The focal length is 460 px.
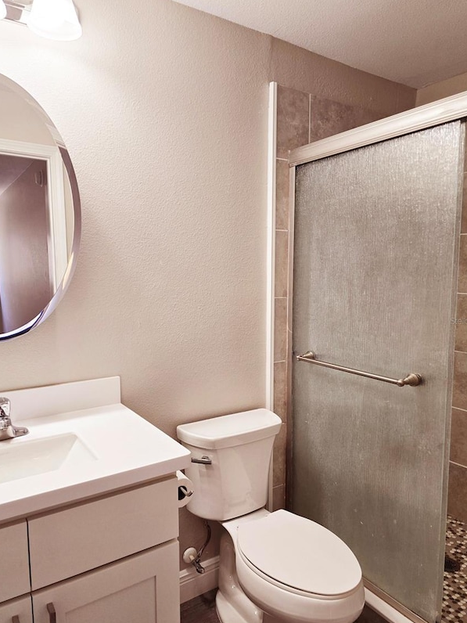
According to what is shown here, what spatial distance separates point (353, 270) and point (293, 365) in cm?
54

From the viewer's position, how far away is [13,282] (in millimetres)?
1410

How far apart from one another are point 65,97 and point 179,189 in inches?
18.7

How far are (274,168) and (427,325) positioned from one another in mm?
918

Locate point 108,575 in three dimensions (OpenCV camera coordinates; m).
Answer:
(-0.31, 0.64, 1.10)

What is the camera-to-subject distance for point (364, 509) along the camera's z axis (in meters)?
1.73

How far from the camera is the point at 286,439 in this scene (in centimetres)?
209

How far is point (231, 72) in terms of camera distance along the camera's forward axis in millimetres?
1811

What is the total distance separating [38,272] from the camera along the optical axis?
4.75 feet

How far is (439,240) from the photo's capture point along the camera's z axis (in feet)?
4.71

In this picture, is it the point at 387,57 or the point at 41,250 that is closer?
the point at 41,250

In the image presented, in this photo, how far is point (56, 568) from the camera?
1.04 meters

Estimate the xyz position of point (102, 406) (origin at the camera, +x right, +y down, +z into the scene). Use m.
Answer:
(-0.46, 0.33, 1.59)

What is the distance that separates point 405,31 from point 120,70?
116 centimetres

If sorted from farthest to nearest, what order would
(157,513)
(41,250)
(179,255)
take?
(179,255) > (41,250) > (157,513)

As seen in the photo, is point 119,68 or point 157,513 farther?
point 119,68

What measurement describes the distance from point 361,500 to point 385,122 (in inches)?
54.7

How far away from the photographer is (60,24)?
4.45ft

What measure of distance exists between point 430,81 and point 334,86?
59 cm

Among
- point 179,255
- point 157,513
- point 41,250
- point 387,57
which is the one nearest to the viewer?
point 157,513

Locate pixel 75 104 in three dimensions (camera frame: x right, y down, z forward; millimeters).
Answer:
(-509, -666, 1488)

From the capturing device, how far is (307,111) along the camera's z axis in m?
2.02
